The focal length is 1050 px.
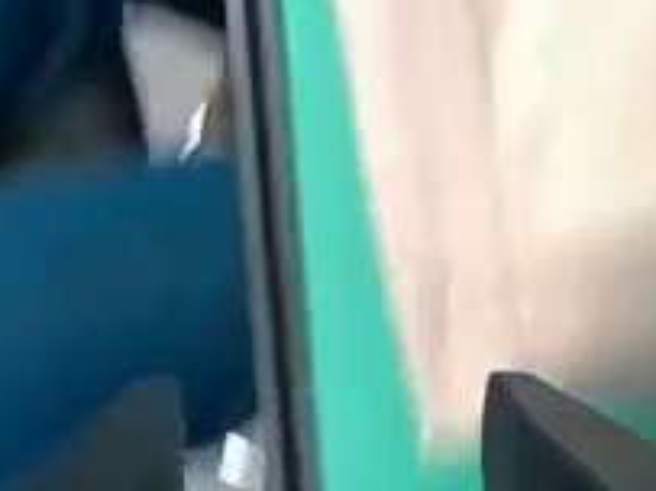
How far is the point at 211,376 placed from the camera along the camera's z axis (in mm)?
520

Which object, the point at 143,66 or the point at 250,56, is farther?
the point at 143,66

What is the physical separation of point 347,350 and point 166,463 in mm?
177

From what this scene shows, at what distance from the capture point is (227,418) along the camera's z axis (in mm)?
536

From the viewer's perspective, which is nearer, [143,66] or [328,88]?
[328,88]

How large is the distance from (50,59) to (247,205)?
428 millimetres

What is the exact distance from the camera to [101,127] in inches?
26.42

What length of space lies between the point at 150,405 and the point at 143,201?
17.50 inches

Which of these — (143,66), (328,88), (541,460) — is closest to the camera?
(541,460)

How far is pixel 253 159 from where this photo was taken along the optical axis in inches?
11.22

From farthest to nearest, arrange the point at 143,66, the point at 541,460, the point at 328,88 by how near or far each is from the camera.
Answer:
the point at 143,66
the point at 328,88
the point at 541,460

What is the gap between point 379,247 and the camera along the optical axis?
0.25 metres

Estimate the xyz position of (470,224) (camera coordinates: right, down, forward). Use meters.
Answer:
(0.030, -0.005, 0.232)

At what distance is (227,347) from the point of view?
51.5 cm

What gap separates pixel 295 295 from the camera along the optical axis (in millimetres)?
271

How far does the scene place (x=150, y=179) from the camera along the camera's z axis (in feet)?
1.76

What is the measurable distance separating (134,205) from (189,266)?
0.152 ft

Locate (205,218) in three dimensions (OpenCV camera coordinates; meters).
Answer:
(-0.062, -0.014, 0.517)

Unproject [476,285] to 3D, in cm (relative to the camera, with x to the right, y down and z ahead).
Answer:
(3.1, 0.9, 22.9)

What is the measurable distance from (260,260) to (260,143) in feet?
0.10

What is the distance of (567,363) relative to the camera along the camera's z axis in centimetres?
21.3

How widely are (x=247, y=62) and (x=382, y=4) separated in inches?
2.19

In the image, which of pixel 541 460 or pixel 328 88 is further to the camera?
pixel 328 88
